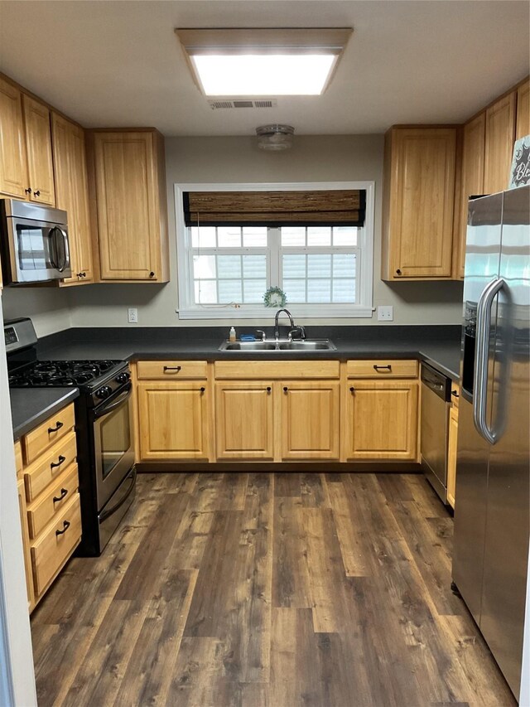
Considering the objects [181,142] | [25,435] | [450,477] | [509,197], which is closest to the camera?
[509,197]

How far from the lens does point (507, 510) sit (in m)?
1.88

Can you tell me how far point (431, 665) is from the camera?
2.04 meters

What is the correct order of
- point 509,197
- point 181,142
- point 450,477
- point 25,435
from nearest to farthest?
1. point 509,197
2. point 25,435
3. point 450,477
4. point 181,142

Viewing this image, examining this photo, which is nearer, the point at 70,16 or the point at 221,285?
the point at 70,16

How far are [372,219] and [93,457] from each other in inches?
104

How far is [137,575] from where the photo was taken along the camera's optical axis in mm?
2656

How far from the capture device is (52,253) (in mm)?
2959

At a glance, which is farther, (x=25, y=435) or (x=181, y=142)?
(x=181, y=142)

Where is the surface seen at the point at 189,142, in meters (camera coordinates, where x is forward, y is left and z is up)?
(4.04, 0.56, 1.55)

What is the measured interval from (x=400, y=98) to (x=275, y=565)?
263cm

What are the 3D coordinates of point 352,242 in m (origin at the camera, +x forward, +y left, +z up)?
(4.21, -0.67, 0.85)

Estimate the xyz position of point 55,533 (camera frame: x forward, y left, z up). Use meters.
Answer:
(2.46, 0.94, -0.81)

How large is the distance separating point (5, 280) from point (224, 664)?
1953mm

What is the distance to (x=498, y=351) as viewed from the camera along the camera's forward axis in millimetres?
1911

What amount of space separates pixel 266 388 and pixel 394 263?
1260 millimetres

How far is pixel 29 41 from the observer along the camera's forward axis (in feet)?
7.38

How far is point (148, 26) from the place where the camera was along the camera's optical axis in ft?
6.98

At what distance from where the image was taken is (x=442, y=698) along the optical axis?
1.88m

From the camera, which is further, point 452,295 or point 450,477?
point 452,295

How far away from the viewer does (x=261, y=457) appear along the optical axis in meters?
3.87

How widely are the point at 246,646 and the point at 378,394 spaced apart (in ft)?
6.58

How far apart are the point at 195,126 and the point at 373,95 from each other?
1.25 metres
